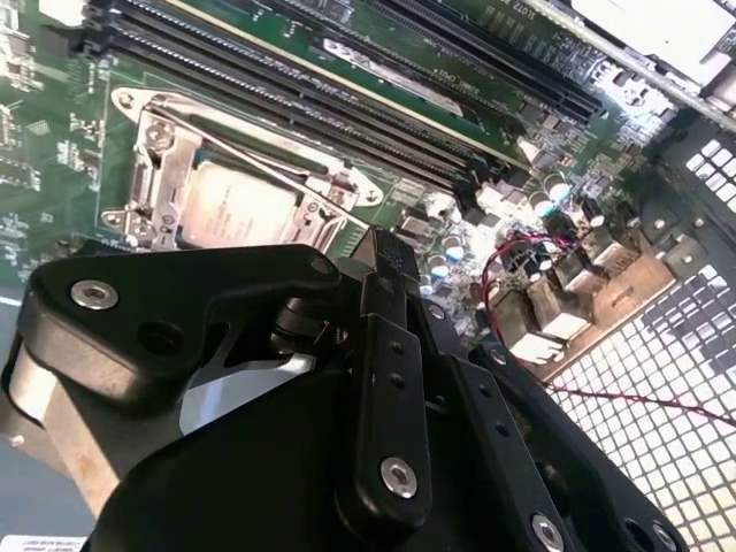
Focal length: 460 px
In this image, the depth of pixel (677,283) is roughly 7.0 inches.
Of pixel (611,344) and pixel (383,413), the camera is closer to pixel (383,413).
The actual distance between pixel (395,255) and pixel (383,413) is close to 2.9 inches.
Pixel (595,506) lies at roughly 3.2 inches from the camera.
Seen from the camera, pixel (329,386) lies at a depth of 3.3 inches.
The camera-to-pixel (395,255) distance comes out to 5.6 inches.
